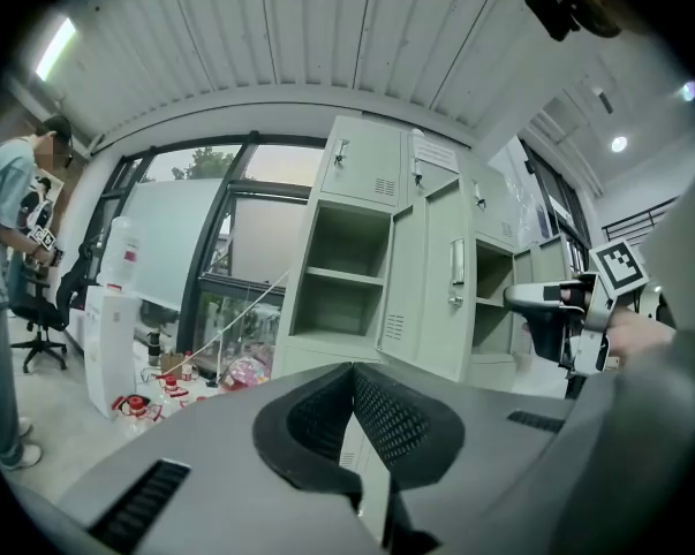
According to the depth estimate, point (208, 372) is 102.2cm from the camera.
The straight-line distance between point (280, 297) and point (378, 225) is 89.2cm.
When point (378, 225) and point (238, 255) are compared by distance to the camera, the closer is point (378, 225).
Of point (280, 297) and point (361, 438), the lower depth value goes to point (361, 438).
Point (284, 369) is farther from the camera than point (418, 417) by 38.3cm.
